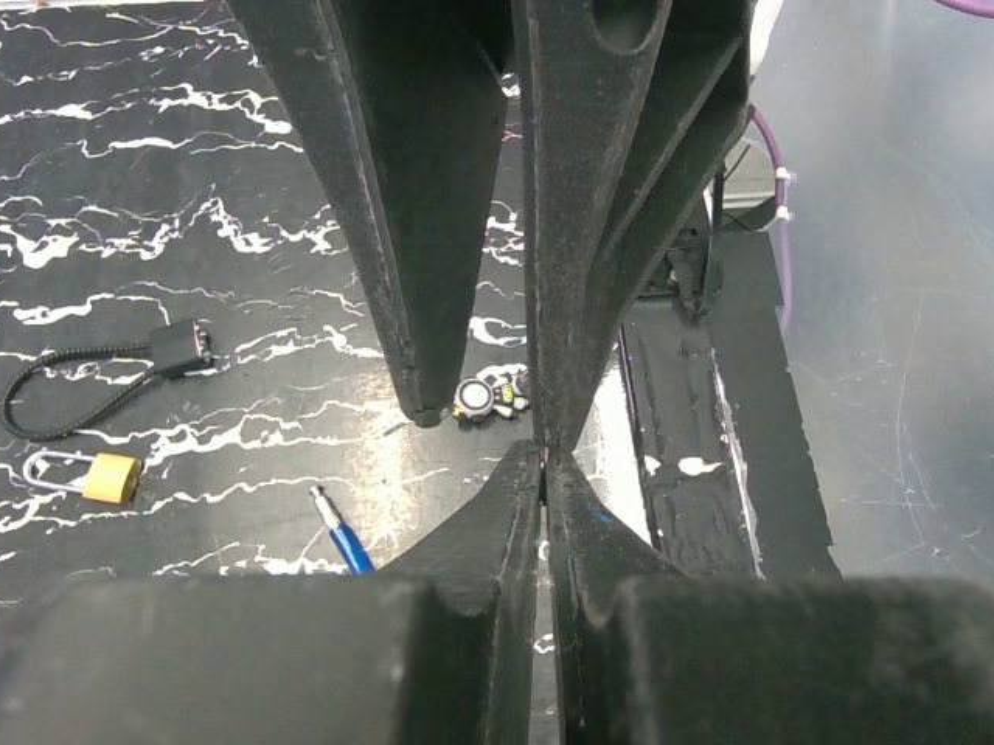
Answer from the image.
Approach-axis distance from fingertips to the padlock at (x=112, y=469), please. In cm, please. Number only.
14.9
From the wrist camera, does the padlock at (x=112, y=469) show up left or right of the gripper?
left
